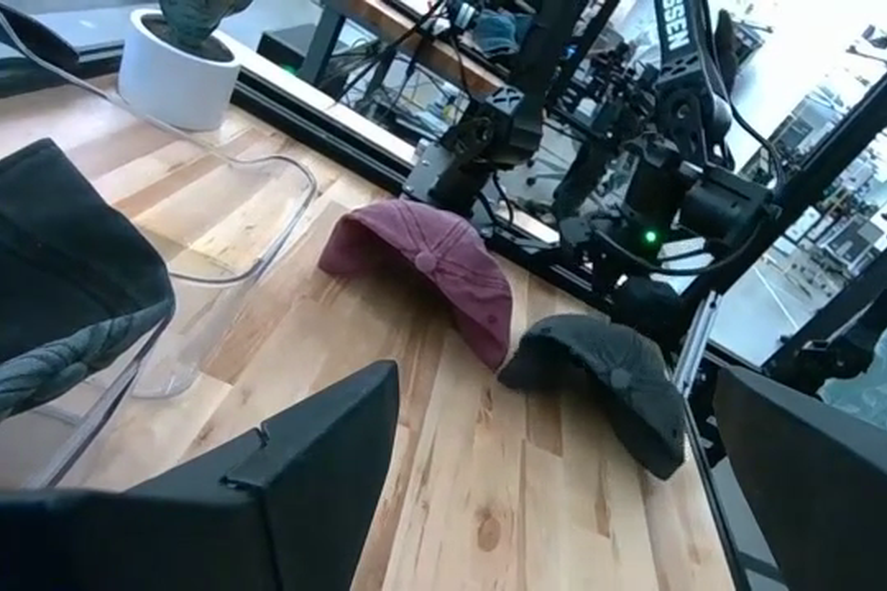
Prompt: If the image were flipped vertically, which would be further left, the dark hat at pixel (x=569, y=339) or the maroon hat at pixel (x=426, y=232)?
Response: the maroon hat

Prompt: A curtain drawn across the picture starting from the left side would cover which first, the maroon hat at pixel (x=426, y=232) or the dark hat at pixel (x=569, y=339)?
Response: the maroon hat

